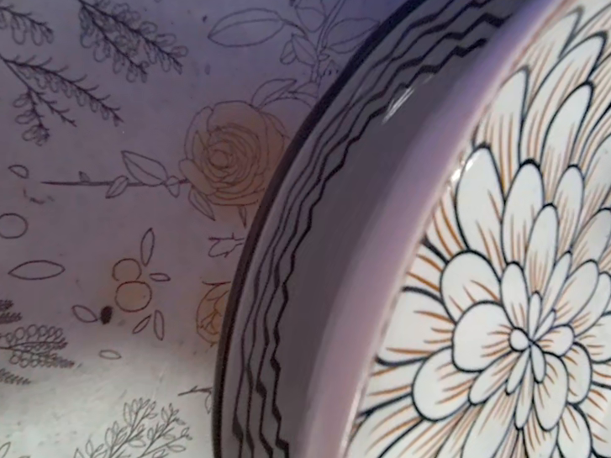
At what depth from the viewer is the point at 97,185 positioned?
135mm

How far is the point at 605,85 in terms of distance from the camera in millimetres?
152

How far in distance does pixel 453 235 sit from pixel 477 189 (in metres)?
0.012

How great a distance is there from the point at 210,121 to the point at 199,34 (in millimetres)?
20

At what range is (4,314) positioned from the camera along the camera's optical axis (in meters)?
0.131

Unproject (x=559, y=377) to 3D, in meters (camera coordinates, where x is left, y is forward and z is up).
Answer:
(-0.084, 0.190, -0.046)

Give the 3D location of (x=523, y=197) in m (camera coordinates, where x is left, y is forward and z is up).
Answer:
(-0.059, 0.154, 0.008)

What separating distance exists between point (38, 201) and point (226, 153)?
4.6 centimetres

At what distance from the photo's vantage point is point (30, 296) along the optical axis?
13.3 cm

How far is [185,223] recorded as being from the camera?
146mm

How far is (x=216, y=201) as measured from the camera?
0.487 ft

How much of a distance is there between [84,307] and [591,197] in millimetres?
148

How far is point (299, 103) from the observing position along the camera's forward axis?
15.4 centimetres

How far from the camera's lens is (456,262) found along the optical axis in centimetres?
14.3

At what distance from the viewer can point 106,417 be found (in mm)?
147

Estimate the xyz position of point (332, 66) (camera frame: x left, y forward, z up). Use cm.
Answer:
(-0.7, 15.6, 4.2)
